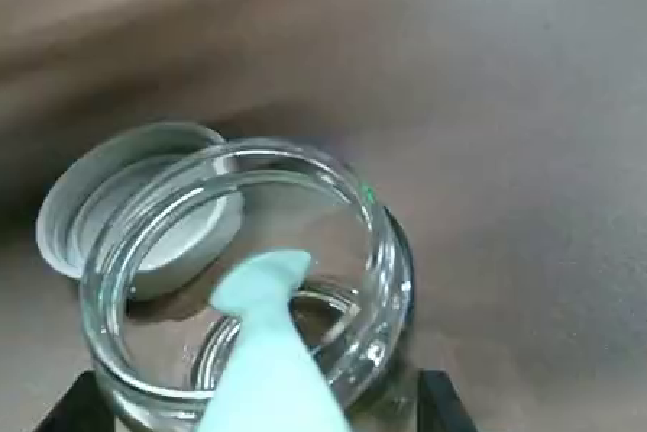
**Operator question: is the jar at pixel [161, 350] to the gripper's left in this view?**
yes

